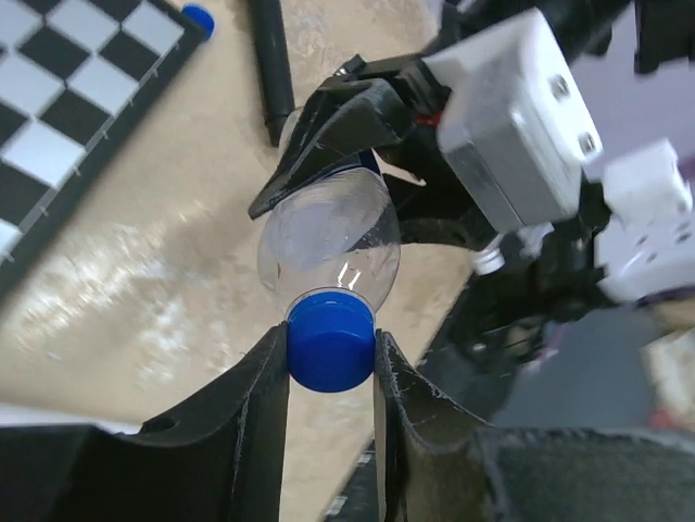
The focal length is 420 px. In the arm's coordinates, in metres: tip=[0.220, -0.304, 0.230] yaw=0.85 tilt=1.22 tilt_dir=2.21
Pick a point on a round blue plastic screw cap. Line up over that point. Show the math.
Round blue plastic screw cap: pixel (331, 339)
Spot straight below the gripper: (331, 334)
Offset right in the image ~ -0.006 m
Offset up in the image ~ -0.004 m
Image right, in the arm's axes = (cos(yaw), sin(yaw)) = (cos(0.85), sin(0.85)) = (0.660, 0.751)
Image up, in the arm's axes = (-sin(yaw), cos(yaw)) = (-0.751, 0.660)
Move = offset right * image right + offset up * image up = -0.006 * (0.660, 0.751) + (-0.004) * (-0.751, 0.660) = (-0.001, -0.007) m
Goal = tip + move = (0.220, -0.304) + (-0.001, -0.007) = (0.219, -0.311) m
Distance to move = sqrt((-0.001)**2 + (-0.007)**2) = 0.007 m
Lined up before the move (within 0.02 m)? 0.007 < 0.02, so yes
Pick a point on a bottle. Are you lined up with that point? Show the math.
Bottle: pixel (329, 247)
Spot straight below the gripper: (331, 334)
Offset right in the image ~ 0.004 m
Offset up in the image ~ 0.037 m
Image right, in the arm's axes = (cos(yaw), sin(yaw)) = (cos(0.85), sin(0.85)) = (0.660, 0.751)
Image up, in the arm's axes = (-sin(yaw), cos(yaw)) = (-0.751, 0.660)
Move = offset right * image right + offset up * image up = 0.004 * (0.660, 0.751) + 0.037 * (-0.751, 0.660) = (-0.025, 0.027) m
Goal = tip + move = (0.220, -0.304) + (-0.025, 0.027) = (0.195, -0.277) m
Distance to move = sqrt((-0.025)**2 + 0.027**2) = 0.037 m
Lined up (within 0.02 m)? 0.037 >= 0.02, so no
